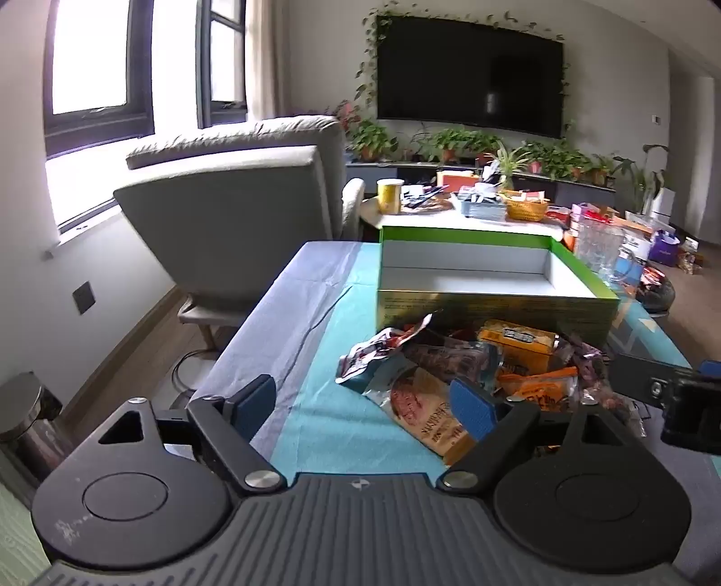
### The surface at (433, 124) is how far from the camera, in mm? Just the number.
2464

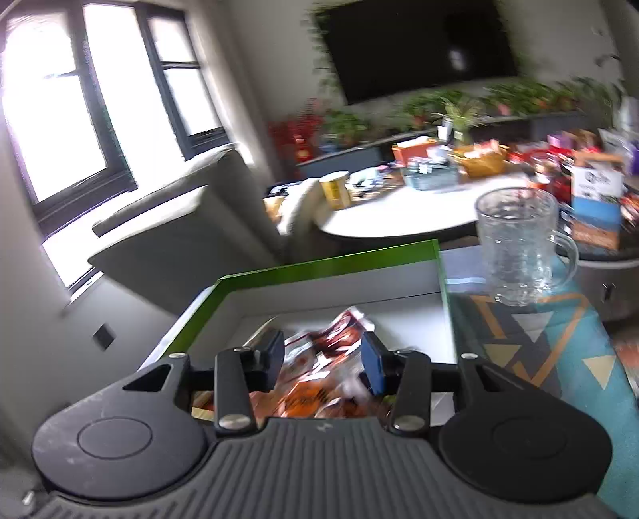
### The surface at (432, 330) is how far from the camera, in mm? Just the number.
275

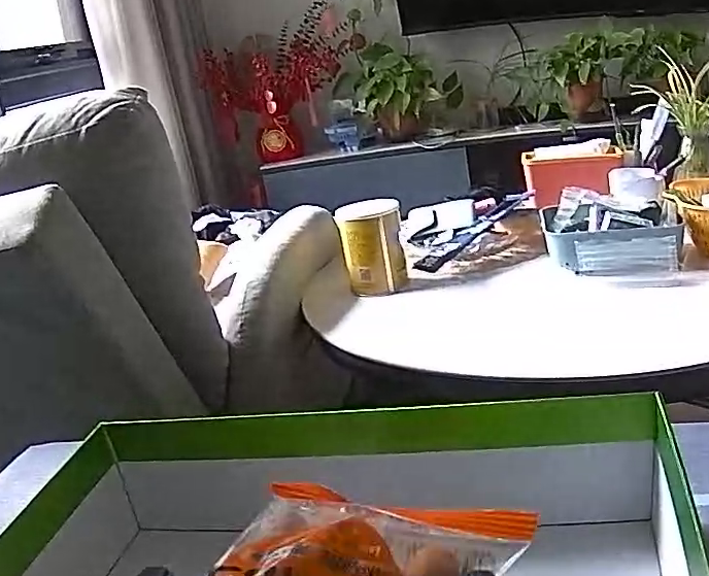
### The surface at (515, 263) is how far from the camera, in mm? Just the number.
1053

